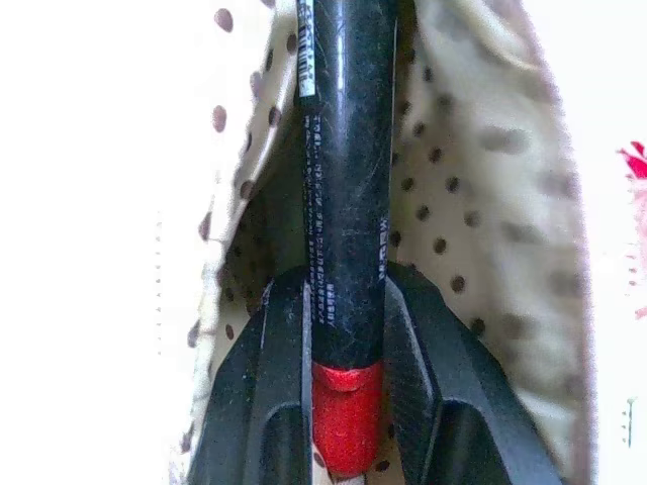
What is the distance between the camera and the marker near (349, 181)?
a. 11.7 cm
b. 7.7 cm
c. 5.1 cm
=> b. 7.7 cm
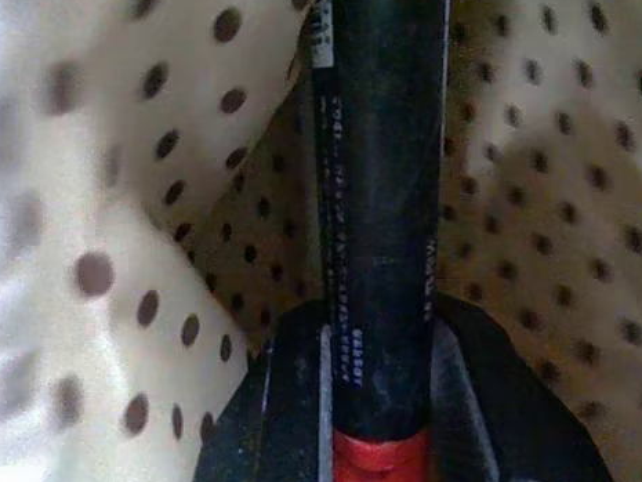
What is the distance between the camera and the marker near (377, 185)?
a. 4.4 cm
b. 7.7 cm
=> b. 7.7 cm
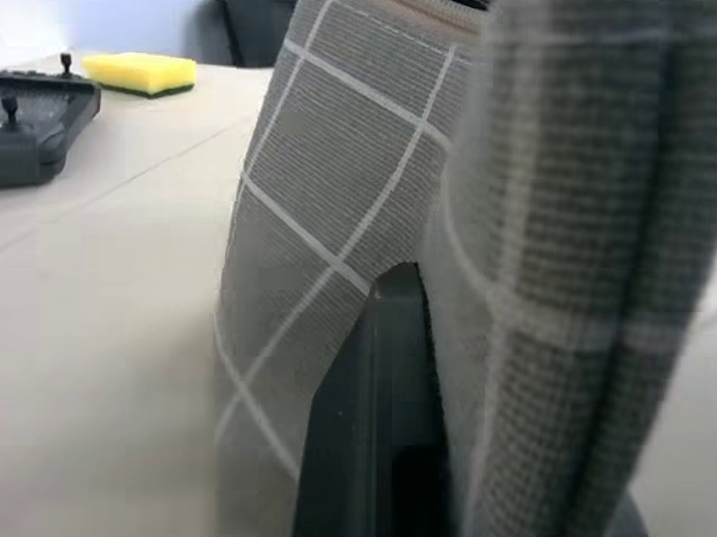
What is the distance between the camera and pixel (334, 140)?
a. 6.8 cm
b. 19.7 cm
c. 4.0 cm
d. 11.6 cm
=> d. 11.6 cm
